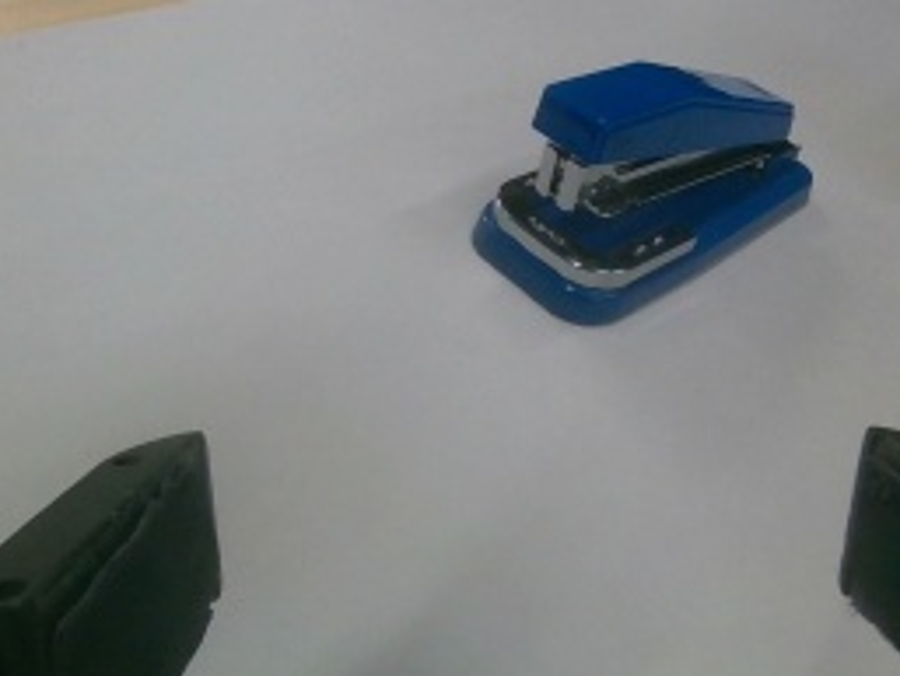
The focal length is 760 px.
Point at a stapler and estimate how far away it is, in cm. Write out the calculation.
Pixel: (670, 176)
Endpoints: (493, 262), (762, 91)
Span in pixels = sqrt((762 - 493)**2 + (262 - 91)**2) = 319 px
True span ~ 10.4 cm
Depth = focal length * true span / span in pixels = 760 * 10.4 / 319 = 24.8 cm
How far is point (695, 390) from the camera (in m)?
0.21
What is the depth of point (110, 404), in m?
0.18
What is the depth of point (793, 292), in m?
0.25
